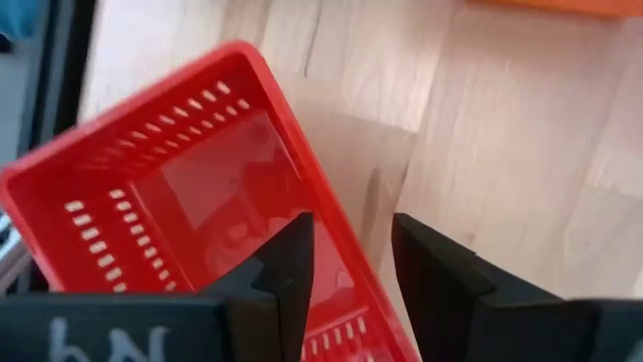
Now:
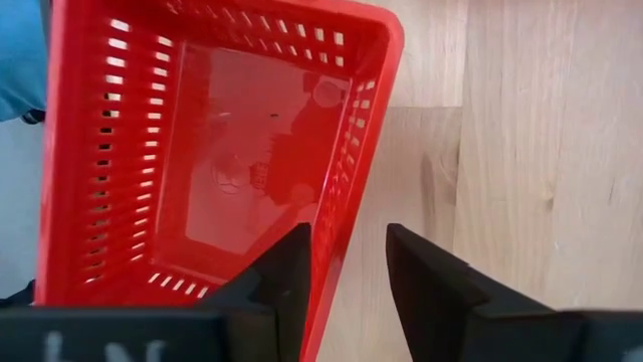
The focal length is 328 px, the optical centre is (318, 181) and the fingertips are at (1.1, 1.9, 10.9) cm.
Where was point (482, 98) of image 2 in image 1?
[436, 131]
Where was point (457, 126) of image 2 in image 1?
[409, 149]
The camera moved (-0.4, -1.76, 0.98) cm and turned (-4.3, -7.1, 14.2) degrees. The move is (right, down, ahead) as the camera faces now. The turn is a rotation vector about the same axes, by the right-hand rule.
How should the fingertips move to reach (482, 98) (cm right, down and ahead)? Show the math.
In image 1: (436, 131)
Lens distortion: small
With the camera's turn undone = (436, 131) rotated by (4.3, 7.1, -14.2) degrees = (466, 68)
Disparity in y = 68 − 98 = -30 px
Pixels from centre = 68 − 181 = -113 px
Depth = (focal length × move down − pixels from centre × move ahead) / disparity = (328 × (-1.76) − (-113) × 0.98) / (-30) = (-577.28 − (-110.74)) / (-30) = -466.54 / (-30) = 15.6 cm
Right of the camera ≈ 8.0 cm
Down from the camera ≈ -4.0 cm
Offset = (right, down, depth) − fingertips = (8.0, -4.0, 15.6) − (1.1, 1.9, 10.9) = (6.9, -5.9, 4.7) cm
Between the fingers? no
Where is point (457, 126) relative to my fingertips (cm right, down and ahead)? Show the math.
In image 1: (409, 149)
Lens distortion: small
With the camera's turn undone = (409, 149) rotated by (4.3, 7.1, -14.2) degrees = (441, 94)
Disparity in y = 94 − 126 = -32 px
Pixels from centre = 94 − 181 = -87 px
Depth = (focal length × move down − pixels from centre × move ahead) / disparity = (328 × (-1.76) − (-87) × 0.98) / (-32) = (-577.28 − (-85.26)) / (-32) = -492.02 / (-32) = 15.4 cm
Right of the camera = (x − centre x) × depth / focal length = (457 − 318) × 15.4 / 328 = 6.5 cm
Down from the camera = (y − centre y) × depth / focal length = (126 − 181) × 15.4 / 328 = -2.6 cm
Offset = (right, down, depth) − fingertips = (6.5, -2.6, 15.4) − (1.1, 1.9, 10.9) = (5.4, -4.5, 4.5) cm
Between the fingers? no
